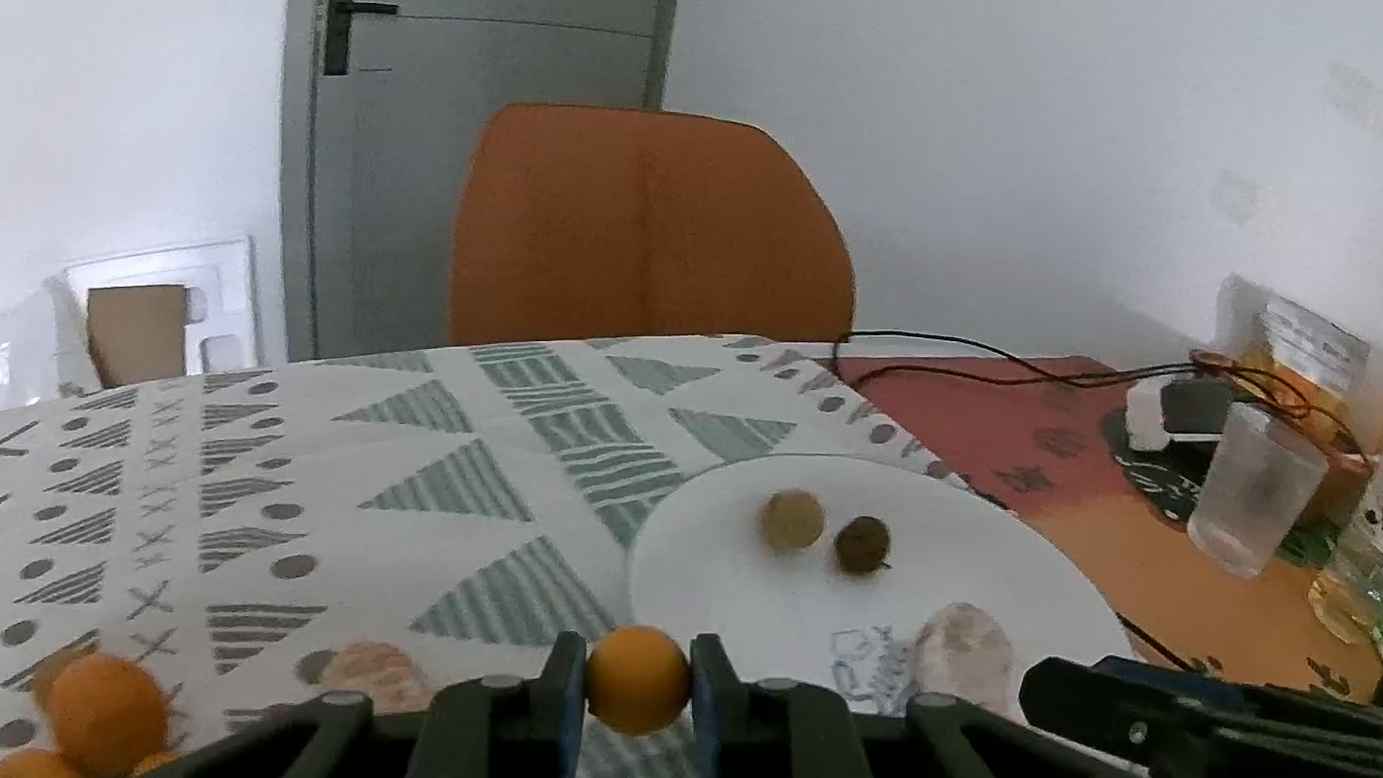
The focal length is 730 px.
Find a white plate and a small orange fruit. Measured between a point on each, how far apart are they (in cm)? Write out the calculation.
White plate: at (747, 598), depth ≈ 28.2 cm
Small orange fruit: at (638, 680), depth ≈ 13.0 cm
Gap in the image plane ≈ 4.3 cm
Depth gap = 28.2 - 13.0 = 15.2 cm
Distance = sqrt(gap in the image plane^2 + depth gap^2) = sqrt(4.3^2 + 15.2^2) = 15.8 cm
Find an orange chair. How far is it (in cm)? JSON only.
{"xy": [643, 239], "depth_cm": 76.8}
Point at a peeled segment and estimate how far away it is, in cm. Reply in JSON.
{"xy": [371, 672], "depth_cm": 21.9}
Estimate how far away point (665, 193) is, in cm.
76.2
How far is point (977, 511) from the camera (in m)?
0.315
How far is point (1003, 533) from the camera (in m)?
0.306
